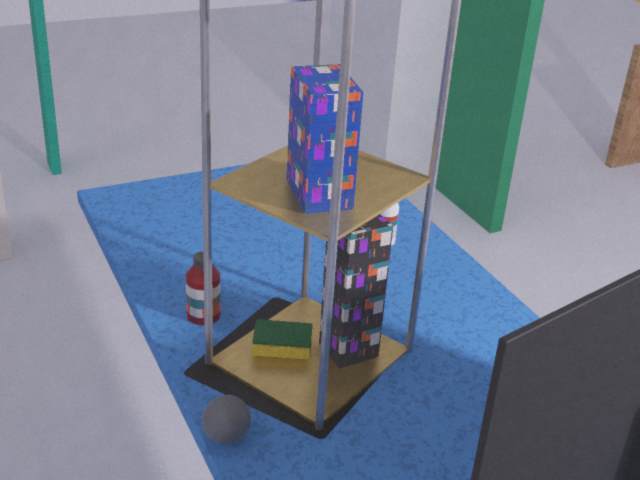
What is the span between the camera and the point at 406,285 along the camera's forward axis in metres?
1.58

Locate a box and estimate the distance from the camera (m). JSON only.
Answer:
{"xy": [359, 292], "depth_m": 1.299}

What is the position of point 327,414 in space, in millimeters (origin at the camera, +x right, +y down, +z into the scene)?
(11, 251, 1271)

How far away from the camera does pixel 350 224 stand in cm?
113.0

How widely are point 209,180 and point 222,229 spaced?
519 mm

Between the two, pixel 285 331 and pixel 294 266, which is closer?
pixel 285 331

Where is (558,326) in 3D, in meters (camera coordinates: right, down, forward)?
(0.199, 0.072, 0.736)

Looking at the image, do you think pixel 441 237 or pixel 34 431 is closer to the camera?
pixel 441 237

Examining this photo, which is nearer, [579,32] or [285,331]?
[285,331]

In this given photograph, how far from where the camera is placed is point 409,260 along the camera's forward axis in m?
1.65

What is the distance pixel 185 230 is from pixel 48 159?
2234mm

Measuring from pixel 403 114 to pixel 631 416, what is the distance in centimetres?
270.4

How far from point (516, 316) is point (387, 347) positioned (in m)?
0.25

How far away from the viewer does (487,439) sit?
74.8cm

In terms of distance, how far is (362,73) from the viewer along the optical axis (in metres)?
3.66

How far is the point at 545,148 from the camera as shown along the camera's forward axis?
4202 mm

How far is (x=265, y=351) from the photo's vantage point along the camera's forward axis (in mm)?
1368

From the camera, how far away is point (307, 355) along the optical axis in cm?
136.9
